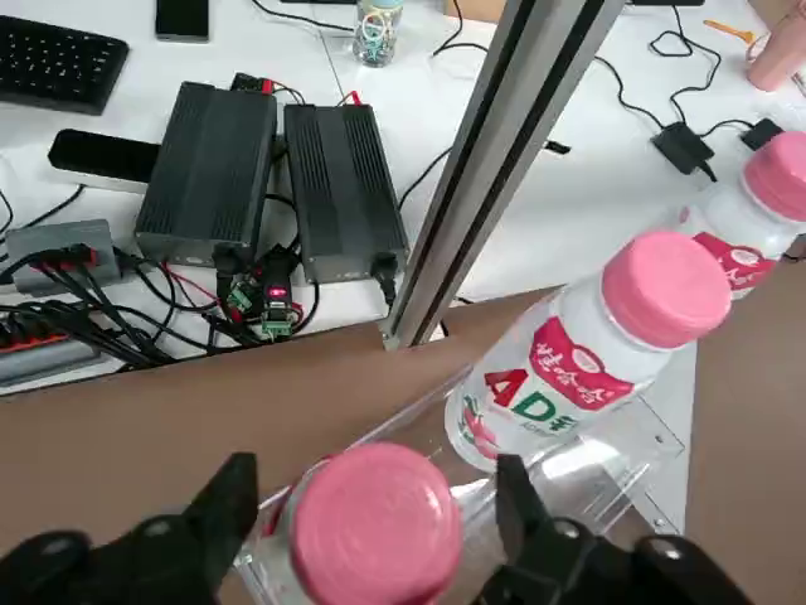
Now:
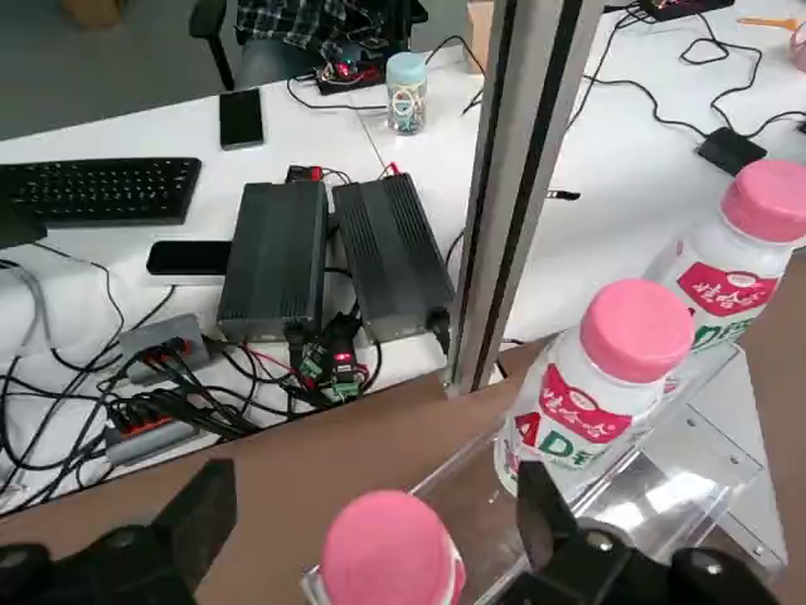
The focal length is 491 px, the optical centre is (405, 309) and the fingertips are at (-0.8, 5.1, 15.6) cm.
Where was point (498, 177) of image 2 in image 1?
[499, 117]
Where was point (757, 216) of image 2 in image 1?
[784, 187]
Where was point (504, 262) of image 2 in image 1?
[483, 209]
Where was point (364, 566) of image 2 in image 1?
[356, 534]
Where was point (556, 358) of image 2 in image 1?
[560, 312]
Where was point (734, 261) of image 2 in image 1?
[743, 235]
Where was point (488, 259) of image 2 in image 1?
[466, 202]
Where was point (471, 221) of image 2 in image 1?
[454, 161]
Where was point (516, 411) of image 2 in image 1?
[488, 367]
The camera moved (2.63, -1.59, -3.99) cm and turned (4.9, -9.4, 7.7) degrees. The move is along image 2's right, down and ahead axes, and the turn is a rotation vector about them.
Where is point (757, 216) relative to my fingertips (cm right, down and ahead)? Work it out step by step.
Same point in image 1: (784, 187)
Lens distortion: small
With the camera's turn undone = (784, 187) rotated by (-4.9, 9.4, -7.7) degrees = (899, 154)
Parallax in x = 899 - 757 = 142 px
Pixels from centre = 899 - 405 = 494 px
Depth = (focal length · move right - pixels from centre · move ahead) / parallax = (491 · 2.63 - 494 · (-3.99)) / 142 = (1291.33 - (-1971.06)) / 142 = 3262.39 / 142 = 23.0 cm
Right of the camera ≈ 16.7 cm
Down from the camera ≈ -4.4 cm
From the fingertips = (right, down, depth) - fingertips = (16.7, -4.4, 23.0) - (-0.8, 5.1, 15.6) = (17.5, -9.5, 7.4) cm
Between the fingers? no
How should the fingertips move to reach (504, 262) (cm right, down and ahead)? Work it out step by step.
Same point in image 1: (483, 209)
Lens distortion: small
With the camera's turn undone = (483, 209) rotated by (-4.9, 9.4, -7.7) degrees = (555, 234)
Parallax in x = 555 - 504 = 51 px
Pixels from centre = 555 - 405 = 150 px
Depth = (focal length · move right - pixels from centre · move ahead) / parallax = (491 · 2.63 - 150 · (-3.99)) / 51 = (1291.33 - (-598.5)) / 51 = 1889.83 / 51 = 37.1 cm
Right of the camera = (x - centre x) · depth / focal length = (504 - 405) · 37.1 / 491 = 7.5 cm
Down from the camera = (y - centre y) · depth / focal length = (262 - 309) · 37.1 / 491 = -3.6 cm
From the fingertips = (right, down, depth) - fingertips = (7.5, -3.6, 37.1) - (-0.8, 5.1, 15.6) = (8.3, -8.7, 21.5) cm
Between the fingers? no
